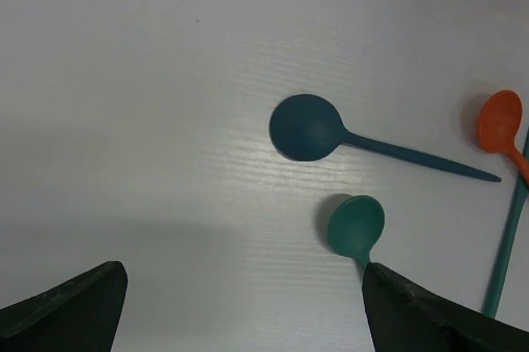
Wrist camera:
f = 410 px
After the wrist spins the camera 360 degrees about its viewing axis, where does the blue handle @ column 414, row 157 appear, left or right?
(A) right (B) left
Answer: A
If the image is rotated 180 degrees, which side of the blue handle does the orange-red spoon @ column 500, row 118 end up on: left or right?
(A) left (B) right
Answer: A
If a laser dot intended for the orange-red spoon @ column 500, row 118 fell on the dark blue spoon @ column 307, row 128, would the dot be off to the left or right of where it should be?
(A) right (B) left
Answer: B
With y measured downward from the top of the image, whose center has the lower y number, the dark blue spoon @ column 307, row 128 or the teal spoon @ column 358, row 219?
(A) the dark blue spoon (B) the teal spoon
Answer: A
